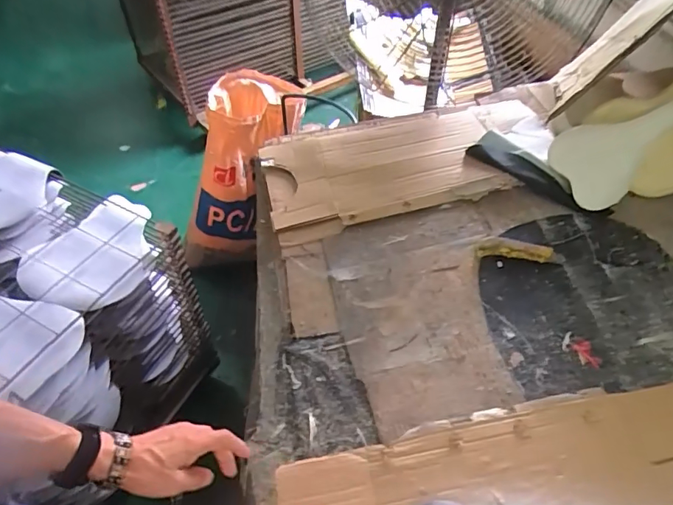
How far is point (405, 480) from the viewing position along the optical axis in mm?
638

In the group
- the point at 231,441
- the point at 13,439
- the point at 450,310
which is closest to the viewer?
the point at 13,439

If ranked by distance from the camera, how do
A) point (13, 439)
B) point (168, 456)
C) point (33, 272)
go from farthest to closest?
point (33, 272) → point (168, 456) → point (13, 439)

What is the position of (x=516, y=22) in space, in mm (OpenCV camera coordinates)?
(450, -574, 1196)

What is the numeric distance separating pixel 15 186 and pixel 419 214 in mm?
938

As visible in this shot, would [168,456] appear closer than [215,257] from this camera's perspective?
Yes

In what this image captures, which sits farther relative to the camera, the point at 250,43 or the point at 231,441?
the point at 250,43

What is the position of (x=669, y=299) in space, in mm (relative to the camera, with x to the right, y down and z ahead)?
(545, 77, 787)

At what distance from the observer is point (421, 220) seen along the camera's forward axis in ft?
3.01

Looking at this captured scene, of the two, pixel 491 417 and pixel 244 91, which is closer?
pixel 491 417

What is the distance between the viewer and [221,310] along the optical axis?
5.906 ft

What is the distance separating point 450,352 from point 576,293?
0.792 feet

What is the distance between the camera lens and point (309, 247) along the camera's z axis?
0.90 metres

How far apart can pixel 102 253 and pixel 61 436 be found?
2.039ft

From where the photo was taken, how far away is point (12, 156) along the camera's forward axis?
128.0 centimetres

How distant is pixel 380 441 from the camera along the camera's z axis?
0.68m

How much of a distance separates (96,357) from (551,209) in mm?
972

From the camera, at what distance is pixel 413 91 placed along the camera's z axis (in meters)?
2.02

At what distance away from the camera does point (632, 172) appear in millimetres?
879

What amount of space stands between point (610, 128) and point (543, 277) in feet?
1.08

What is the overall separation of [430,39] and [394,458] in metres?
1.19

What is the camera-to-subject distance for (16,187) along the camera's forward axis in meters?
1.15

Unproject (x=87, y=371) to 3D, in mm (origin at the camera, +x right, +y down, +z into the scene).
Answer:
(-486, 231, 971)
